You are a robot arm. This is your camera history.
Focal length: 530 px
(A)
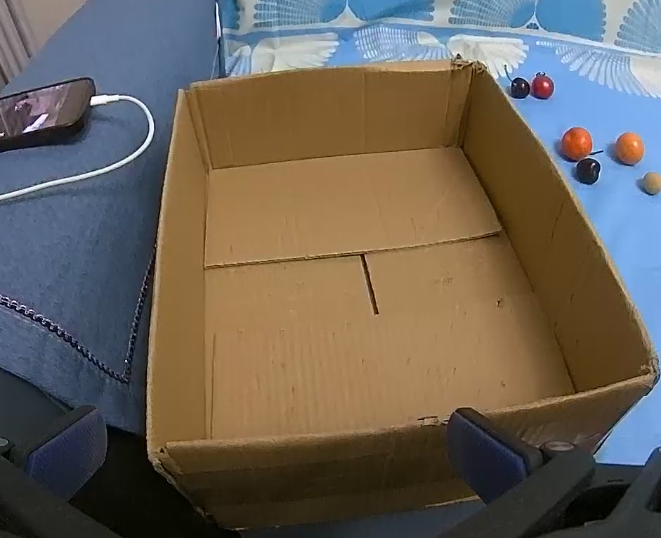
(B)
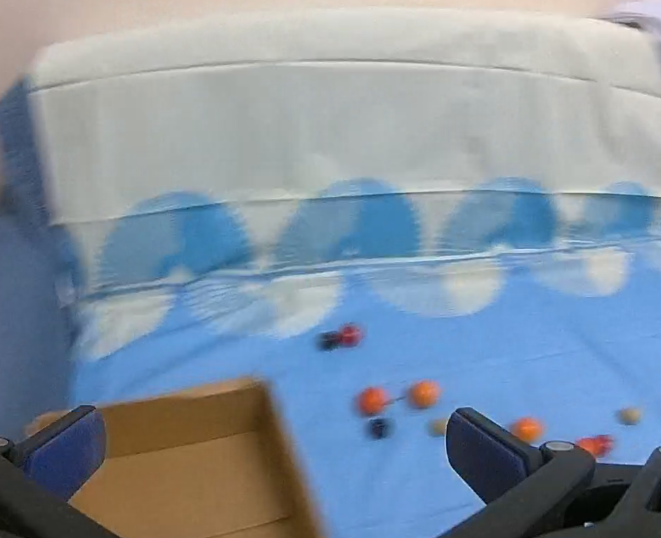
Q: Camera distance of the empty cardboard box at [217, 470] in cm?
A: Around 60 centimeters
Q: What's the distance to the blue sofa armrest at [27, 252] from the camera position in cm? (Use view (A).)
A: Around 30 centimeters
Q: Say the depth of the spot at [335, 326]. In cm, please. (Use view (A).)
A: Around 40 centimeters
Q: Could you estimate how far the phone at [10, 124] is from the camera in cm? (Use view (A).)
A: Around 35 centimeters
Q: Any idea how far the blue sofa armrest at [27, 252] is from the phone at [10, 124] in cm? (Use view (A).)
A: Around 14 centimeters
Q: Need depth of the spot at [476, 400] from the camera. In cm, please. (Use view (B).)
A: Around 72 centimeters
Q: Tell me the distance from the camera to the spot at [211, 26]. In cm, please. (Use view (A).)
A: Around 66 centimeters
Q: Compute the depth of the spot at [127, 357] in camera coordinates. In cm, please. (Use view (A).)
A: Around 36 centimeters
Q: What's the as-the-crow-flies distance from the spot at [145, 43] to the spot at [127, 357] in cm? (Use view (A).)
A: Around 34 centimeters
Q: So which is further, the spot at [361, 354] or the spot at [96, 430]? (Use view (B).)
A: The spot at [361, 354]
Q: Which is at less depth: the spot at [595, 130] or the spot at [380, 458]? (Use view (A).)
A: The spot at [380, 458]
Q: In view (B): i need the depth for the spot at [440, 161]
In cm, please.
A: Around 88 centimeters
